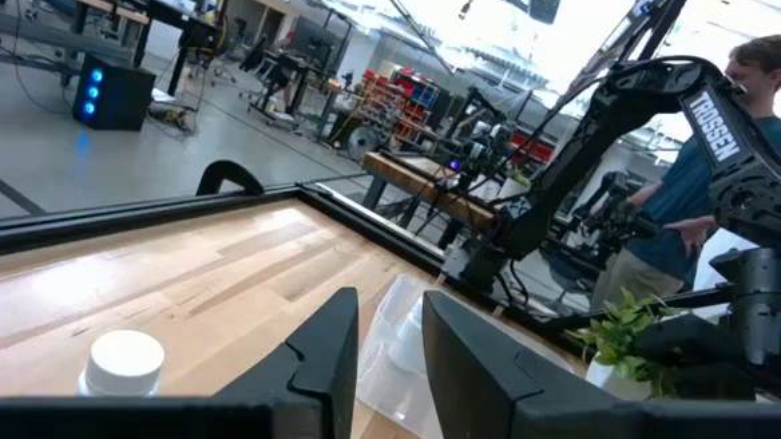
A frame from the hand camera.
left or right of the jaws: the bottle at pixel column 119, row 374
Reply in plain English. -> Horizontally, the bottle at pixel column 119, row 374 is offset from the gripper to the left.
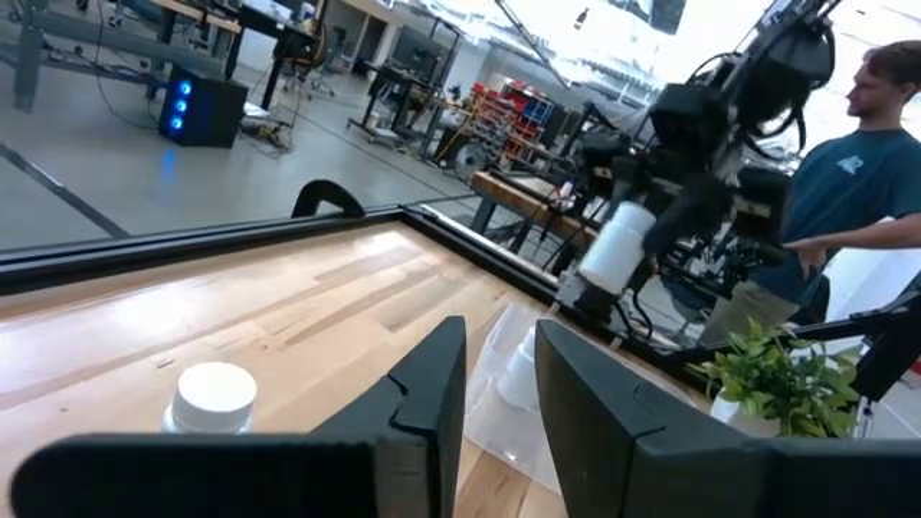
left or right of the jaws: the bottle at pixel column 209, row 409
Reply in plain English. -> Horizontally, the bottle at pixel column 209, row 409 is offset from the gripper to the left.
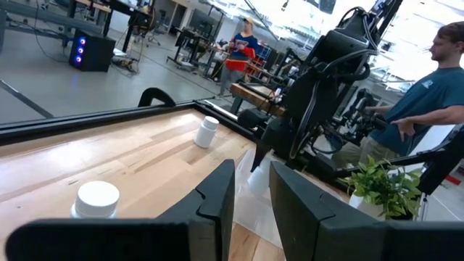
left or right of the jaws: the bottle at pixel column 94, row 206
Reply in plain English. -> Horizontally, the bottle at pixel column 94, row 206 is offset from the gripper to the left.
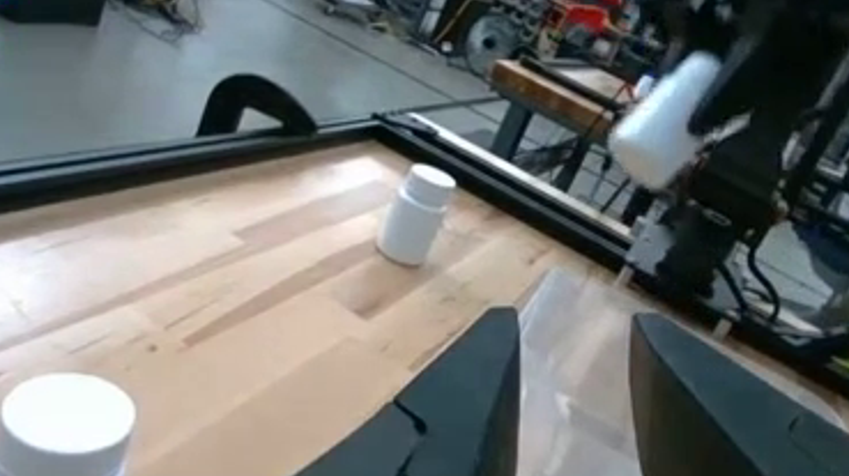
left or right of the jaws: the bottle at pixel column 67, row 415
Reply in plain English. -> Horizontally, the bottle at pixel column 67, row 415 is offset from the gripper to the left.
